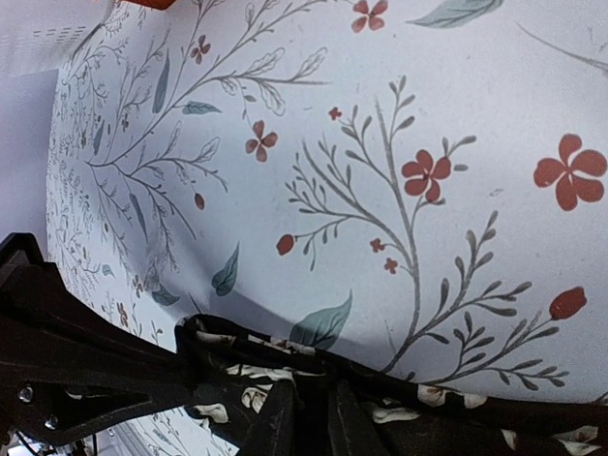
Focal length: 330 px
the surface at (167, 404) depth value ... 100 mm
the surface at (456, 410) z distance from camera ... 69 mm
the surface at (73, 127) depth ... 278 mm
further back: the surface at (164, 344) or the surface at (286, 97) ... The surface at (164, 344)
